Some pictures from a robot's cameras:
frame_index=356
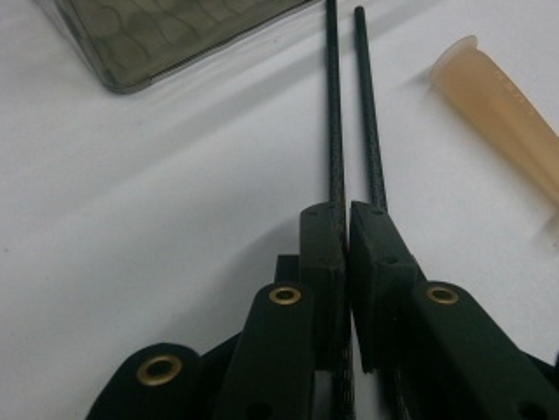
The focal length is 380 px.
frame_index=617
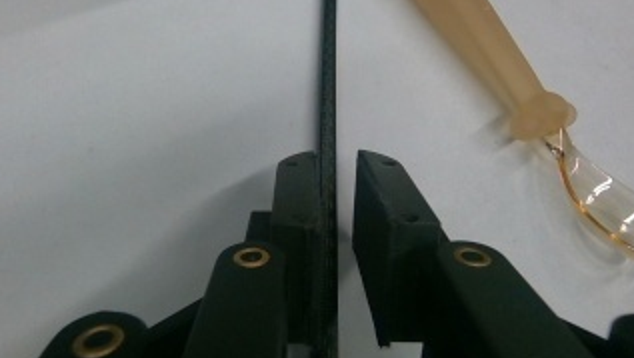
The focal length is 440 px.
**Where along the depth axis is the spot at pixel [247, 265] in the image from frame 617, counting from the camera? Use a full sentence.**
Seen from the camera, the spot at pixel [247, 265] in the image from frame 617 lies at a depth of 6.7 centimeters.

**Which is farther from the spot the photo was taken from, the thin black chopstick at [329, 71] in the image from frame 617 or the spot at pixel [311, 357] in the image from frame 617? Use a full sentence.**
Comparing the thin black chopstick at [329, 71] in the image from frame 617 with the spot at pixel [311, 357] in the image from frame 617, the object at greater depth is the thin black chopstick at [329, 71] in the image from frame 617.

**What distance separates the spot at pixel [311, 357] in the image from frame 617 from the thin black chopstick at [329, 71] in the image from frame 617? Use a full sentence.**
The spot at pixel [311, 357] in the image from frame 617 and the thin black chopstick at [329, 71] in the image from frame 617 sit about 8.6 centimeters from each other.

